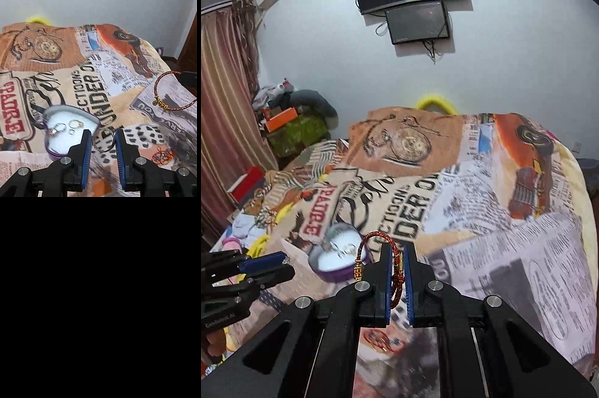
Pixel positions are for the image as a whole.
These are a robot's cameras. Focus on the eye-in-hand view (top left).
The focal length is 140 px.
Of the bed at pixel (184, 125) and the spot at (56, 17), which lies nearer to the camera? Tell me briefly.
Closer: the bed at pixel (184, 125)

Please identify which of the spot at (59, 135) and the spot at (126, 94) is nearest the camera. Tell me briefly.
Should be the spot at (59, 135).

what depth is the spot at (39, 78) at
Report lengths in metres. Answer in a sentence.
It's 0.355 m away.

Could you estimate how far the spot at (192, 78) is from the camera in metres? Tell me briefly.
About 0.144 m from the camera.

Camera-to-spot at (41, 157) range in metres? Tell me briefly.
0.202 m from the camera.

How far from the camera would you say the spot at (116, 123) is in metres? Tell me briefly.
Close to 0.251 m.

need distance the bed at pixel (184, 125) to the spot at (59, 135)
Report lengths in metres. Tell me briefly.
About 0.249 m.

Tell me the distance between the spot at (192, 78) and the spot at (126, 94). Report lengths in metres. Answer in a sentence.
They're about 0.181 m apart.

